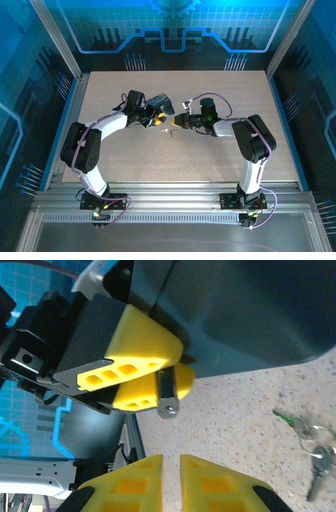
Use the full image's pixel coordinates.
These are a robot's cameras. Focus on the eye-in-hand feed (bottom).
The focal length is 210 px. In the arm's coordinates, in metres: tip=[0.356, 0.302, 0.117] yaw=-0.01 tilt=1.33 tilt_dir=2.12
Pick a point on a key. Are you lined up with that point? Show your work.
Key: pixel (316, 465)
Going straight down, the gripper lands at: (321, 474)
Offset right in the picture ≈ -0.001 m
Offset up in the picture ≈ 0.006 m
Picture right, in the arm's axes = (cos(yaw), sin(yaw)) = (cos(-0.01), sin(-0.01)) = (1.000, -0.010)
Picture up, in the arm's axes = (-sin(yaw), cos(yaw)) = (0.010, 1.000)
Move = offset right × picture right + offset up × picture up = -0.001 × (1.000, -0.010) + 0.006 × (0.010, 1.000) = (-0.001, 0.006) m
Goal = tip + move = (0.356, 0.302) + (-0.001, 0.006) = (0.355, 0.308) m
Length of the move = √((-0.001)² + 0.006²) = 0.006 m
Lined up (within 0.02 m)? 0.006 < 0.02, so yes
